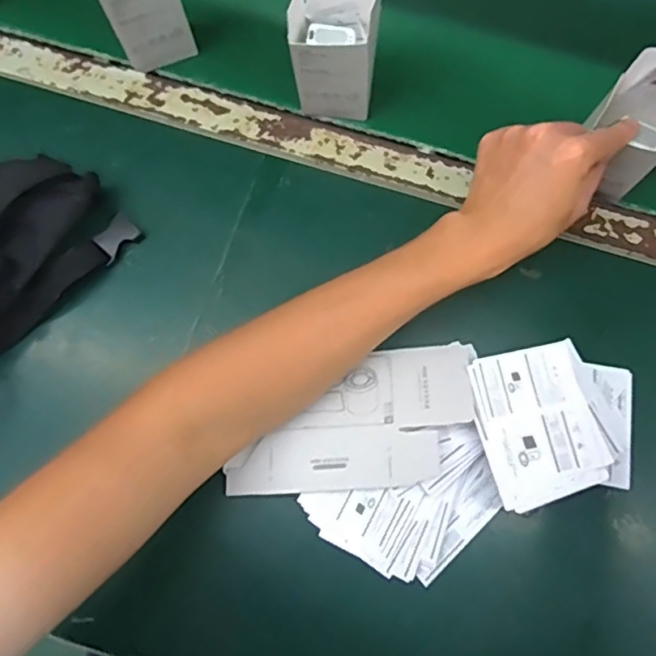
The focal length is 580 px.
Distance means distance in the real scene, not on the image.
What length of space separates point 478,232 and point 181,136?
0.288 meters

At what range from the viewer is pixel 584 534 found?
1.534ft

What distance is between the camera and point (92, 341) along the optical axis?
488mm

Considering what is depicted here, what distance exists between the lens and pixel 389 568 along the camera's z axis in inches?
16.78

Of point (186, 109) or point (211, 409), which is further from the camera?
point (186, 109)

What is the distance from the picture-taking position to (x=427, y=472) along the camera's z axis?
42.1cm

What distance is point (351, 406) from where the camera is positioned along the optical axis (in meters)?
0.437

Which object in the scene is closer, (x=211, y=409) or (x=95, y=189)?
(x=211, y=409)

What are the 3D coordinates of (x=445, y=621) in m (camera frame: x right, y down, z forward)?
(0.098, 0.237, 0.492)

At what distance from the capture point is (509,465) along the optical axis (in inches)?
16.13

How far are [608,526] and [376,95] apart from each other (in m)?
0.447

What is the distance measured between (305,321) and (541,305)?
21.5 centimetres

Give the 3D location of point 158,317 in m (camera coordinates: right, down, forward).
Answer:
(-0.139, -0.011, 0.490)

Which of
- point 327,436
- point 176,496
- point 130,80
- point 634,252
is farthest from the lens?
point 130,80

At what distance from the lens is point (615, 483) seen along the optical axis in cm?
44.7

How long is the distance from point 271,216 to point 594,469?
1.062ft

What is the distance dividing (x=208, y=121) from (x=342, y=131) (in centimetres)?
12.3

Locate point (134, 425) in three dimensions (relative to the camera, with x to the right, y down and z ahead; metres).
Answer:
(-0.115, 0.057, 0.364)

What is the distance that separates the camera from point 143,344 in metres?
0.487

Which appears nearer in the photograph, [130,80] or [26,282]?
[26,282]

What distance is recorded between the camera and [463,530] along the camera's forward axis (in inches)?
17.41

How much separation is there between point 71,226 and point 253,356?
0.662 ft

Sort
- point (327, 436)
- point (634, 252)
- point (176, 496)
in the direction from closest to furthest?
point (176, 496) < point (327, 436) < point (634, 252)
